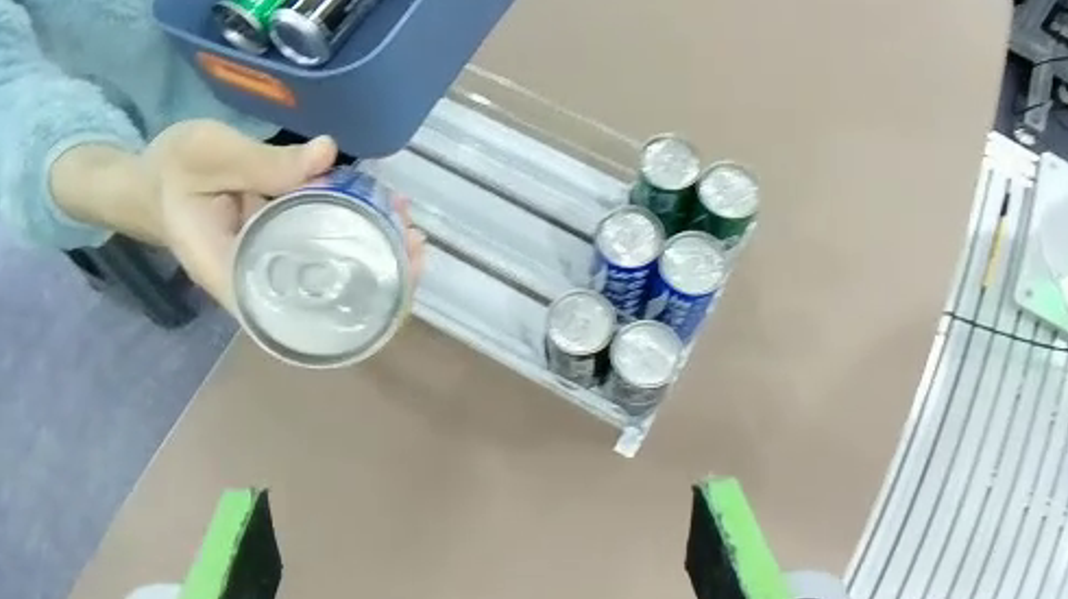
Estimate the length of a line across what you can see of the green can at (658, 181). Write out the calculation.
Physical size ≈ 4.7 cm
Edges: (637, 176), (694, 191)
Apparent size = √((694 − 637)² + (191 − 176)²) = 59 px
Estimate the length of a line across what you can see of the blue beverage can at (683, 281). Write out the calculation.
Physical size ≈ 4.9 cm
Edges: (657, 268), (716, 297)
Apparent size = √((716 − 657)² + (297 − 268)²) = 66 px
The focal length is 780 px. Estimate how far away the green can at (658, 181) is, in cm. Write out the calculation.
Depth = focal length × physical size ÷ apparent size = 780 × 4.7 ÷ 59 = 62.1 cm
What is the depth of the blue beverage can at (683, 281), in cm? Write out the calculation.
Depth = focal length × physical size ÷ apparent size = 780 × 4.9 ÷ 66 = 57.9 cm
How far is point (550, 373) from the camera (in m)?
0.679
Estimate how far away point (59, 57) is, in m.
0.555
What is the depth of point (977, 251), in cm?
84.8
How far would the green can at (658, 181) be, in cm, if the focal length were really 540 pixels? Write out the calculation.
Depth = focal length × physical size ÷ apparent size = 540 × 4.7 ÷ 59 = 43.0 cm
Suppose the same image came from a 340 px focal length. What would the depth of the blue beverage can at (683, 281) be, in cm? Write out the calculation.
Depth = focal length × physical size ÷ apparent size = 340 × 4.9 ÷ 66 = 25.2 cm
